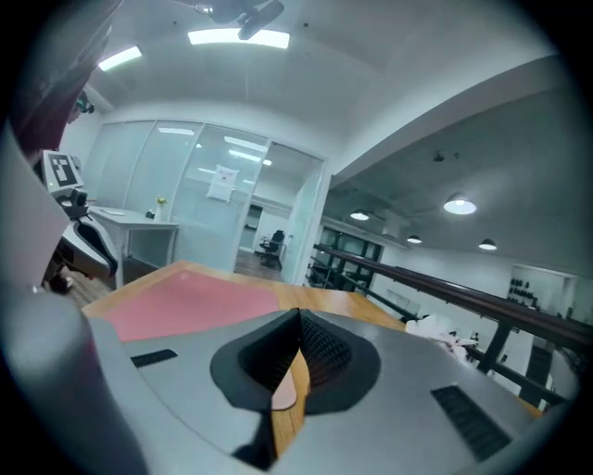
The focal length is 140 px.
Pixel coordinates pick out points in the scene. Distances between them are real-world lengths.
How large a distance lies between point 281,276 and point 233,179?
83.66 inches

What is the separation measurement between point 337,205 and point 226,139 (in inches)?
179.24

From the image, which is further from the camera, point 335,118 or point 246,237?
point 246,237

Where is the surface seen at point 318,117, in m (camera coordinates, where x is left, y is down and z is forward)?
(-0.324, -2.288, 2.091)

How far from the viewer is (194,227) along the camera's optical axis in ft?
5.61

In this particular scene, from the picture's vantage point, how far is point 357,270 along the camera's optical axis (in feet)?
23.92

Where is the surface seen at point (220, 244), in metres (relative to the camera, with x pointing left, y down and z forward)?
(1.139, 0.055, 1.835)

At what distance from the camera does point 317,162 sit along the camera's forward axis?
89.39 inches

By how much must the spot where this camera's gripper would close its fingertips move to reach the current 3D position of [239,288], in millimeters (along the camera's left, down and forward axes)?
(223, 129, 379)

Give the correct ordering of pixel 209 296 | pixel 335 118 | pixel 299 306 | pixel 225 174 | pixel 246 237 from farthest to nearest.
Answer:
pixel 246 237
pixel 335 118
pixel 225 174
pixel 299 306
pixel 209 296

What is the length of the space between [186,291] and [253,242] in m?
4.84

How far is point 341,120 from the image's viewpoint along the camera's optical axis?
2176mm

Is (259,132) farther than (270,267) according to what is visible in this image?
No

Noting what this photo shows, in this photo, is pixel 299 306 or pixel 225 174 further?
pixel 225 174

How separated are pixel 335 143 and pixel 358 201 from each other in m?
3.70

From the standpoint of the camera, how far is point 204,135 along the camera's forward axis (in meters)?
1.62

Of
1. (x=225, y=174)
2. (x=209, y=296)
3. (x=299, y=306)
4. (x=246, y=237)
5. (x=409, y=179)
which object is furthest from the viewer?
(x=246, y=237)

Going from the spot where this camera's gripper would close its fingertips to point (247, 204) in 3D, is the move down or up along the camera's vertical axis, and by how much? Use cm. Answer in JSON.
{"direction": "up", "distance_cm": 57.2}

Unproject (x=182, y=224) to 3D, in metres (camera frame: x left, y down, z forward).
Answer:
(1.712, -0.239, 1.655)

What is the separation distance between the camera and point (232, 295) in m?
0.42

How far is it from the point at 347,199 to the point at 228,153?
4758 millimetres

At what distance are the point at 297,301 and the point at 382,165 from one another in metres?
4.10

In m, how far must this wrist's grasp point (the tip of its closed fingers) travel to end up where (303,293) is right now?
0.57

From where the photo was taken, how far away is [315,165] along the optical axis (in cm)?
237.5

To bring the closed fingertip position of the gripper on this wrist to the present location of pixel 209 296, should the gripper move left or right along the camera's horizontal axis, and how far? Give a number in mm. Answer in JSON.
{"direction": "left", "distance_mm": 273}

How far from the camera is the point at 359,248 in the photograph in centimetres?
707.0

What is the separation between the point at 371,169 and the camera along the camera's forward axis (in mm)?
3521
